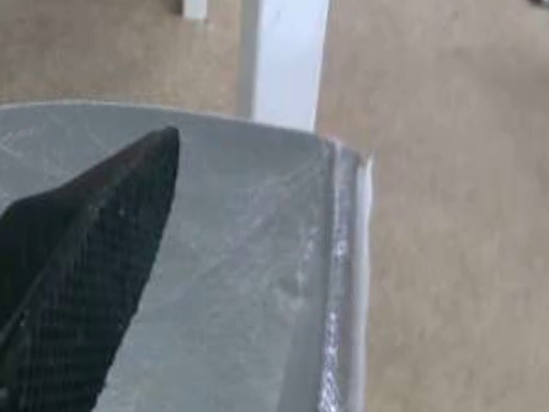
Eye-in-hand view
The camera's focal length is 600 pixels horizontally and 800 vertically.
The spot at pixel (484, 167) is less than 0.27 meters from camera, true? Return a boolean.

false

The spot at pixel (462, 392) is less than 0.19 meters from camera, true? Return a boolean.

false

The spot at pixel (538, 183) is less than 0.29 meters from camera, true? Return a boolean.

false

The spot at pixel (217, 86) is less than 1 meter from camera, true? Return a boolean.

true

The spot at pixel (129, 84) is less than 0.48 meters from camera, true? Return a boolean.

false

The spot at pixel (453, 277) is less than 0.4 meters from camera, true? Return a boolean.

false

